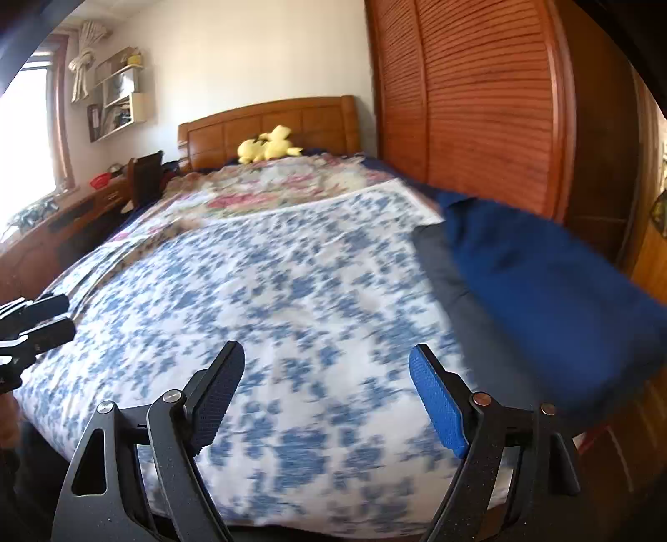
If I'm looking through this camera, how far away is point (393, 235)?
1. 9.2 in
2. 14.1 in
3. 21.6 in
3.
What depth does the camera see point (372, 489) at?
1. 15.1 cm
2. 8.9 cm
1.
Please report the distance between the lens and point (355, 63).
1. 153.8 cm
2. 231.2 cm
1.
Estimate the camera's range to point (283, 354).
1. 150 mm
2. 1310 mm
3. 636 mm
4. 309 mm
4.
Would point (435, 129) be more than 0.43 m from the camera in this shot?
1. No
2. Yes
2.
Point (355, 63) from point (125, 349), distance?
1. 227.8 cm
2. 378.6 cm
1.
